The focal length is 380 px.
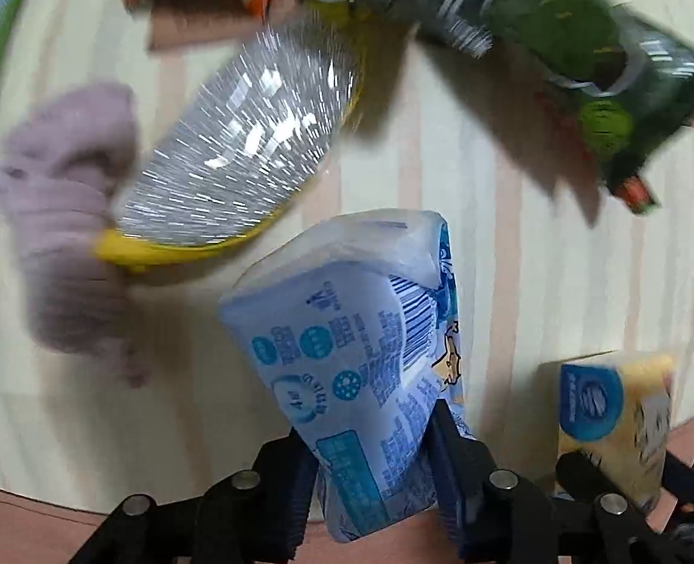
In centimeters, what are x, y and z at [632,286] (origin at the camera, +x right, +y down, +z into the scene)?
(18.0, 0.0, 18.5)

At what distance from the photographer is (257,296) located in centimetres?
8.4

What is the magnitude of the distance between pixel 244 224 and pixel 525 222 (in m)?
0.132

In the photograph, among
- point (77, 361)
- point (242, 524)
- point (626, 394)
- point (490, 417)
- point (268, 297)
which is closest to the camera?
point (242, 524)

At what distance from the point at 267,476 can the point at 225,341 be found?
90mm

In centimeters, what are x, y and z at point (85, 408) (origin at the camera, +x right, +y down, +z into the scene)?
(-14.0, 6.3, 15.4)

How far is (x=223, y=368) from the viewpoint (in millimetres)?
161

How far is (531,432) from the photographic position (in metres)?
0.188

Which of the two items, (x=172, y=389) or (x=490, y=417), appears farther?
(x=490, y=417)

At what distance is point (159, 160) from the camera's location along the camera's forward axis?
0.427 ft

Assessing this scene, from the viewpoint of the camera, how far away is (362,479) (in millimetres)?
93

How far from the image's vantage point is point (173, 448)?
16.2cm

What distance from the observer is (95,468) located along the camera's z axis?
6.20 inches

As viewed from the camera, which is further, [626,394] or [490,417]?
[490,417]

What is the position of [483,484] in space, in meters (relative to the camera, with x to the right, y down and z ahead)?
(0.031, 0.047, 0.073)

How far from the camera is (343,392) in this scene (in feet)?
0.288

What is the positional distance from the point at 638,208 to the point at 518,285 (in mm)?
77

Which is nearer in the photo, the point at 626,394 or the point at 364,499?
the point at 364,499

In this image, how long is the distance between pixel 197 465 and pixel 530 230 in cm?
20.9

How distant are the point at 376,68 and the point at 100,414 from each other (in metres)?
0.218

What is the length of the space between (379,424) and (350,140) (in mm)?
118

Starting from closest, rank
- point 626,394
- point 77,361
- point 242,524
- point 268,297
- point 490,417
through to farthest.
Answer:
point 242,524 < point 268,297 < point 626,394 < point 77,361 < point 490,417

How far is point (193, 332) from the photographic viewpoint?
0.157 metres
